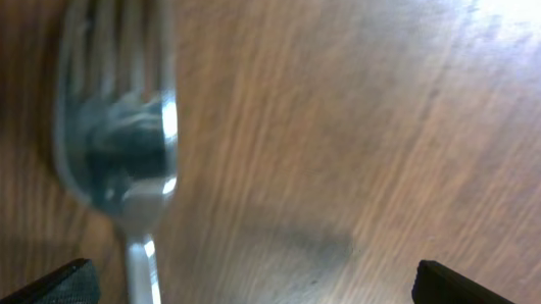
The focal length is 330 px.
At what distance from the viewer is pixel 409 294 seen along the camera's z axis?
5.05 inches

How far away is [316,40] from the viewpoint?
0.287ft

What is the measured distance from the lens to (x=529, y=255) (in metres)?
0.127

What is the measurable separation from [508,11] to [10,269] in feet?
0.549

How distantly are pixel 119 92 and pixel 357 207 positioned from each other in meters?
0.079

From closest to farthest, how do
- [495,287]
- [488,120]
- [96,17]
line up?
[96,17]
[488,120]
[495,287]

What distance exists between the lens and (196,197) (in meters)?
0.101

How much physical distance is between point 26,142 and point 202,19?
0.196 ft

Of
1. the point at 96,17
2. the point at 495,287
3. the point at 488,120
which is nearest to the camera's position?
the point at 96,17

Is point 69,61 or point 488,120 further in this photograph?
point 488,120

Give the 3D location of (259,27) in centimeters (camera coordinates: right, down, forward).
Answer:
(-0.3, -3.2, 8.4)

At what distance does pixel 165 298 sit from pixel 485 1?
0.437 feet

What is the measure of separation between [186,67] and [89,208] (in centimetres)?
5.3

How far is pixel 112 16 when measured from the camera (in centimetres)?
7.8

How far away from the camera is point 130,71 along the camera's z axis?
0.083 m

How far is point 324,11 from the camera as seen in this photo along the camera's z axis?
0.085 m

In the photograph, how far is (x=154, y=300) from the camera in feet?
0.377

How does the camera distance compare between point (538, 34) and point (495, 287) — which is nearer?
point (538, 34)

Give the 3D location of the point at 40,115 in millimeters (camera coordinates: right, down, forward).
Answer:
(-62, -10, 85)

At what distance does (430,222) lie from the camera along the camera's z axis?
0.379ft

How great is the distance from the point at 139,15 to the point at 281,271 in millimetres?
92

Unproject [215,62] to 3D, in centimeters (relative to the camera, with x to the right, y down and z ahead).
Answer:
(-1.4, -2.3, 8.6)

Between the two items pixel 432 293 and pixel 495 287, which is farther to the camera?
pixel 495 287
